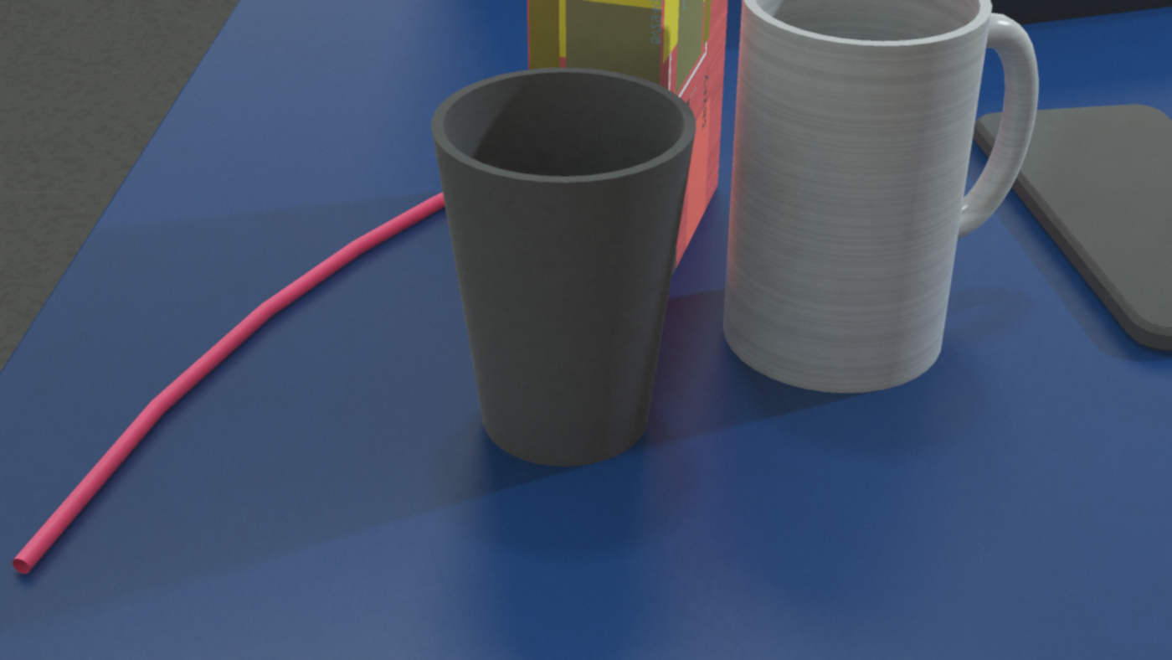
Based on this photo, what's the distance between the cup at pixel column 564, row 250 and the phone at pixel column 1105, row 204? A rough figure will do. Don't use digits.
two hundred forty-three millimetres
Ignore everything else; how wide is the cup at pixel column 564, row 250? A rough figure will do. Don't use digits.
fifty-seven millimetres
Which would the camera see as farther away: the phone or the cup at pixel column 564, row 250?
the phone
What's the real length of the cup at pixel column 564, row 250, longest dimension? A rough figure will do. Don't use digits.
one hundred seven millimetres
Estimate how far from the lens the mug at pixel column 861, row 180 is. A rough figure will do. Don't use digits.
four hundred twenty-eight millimetres
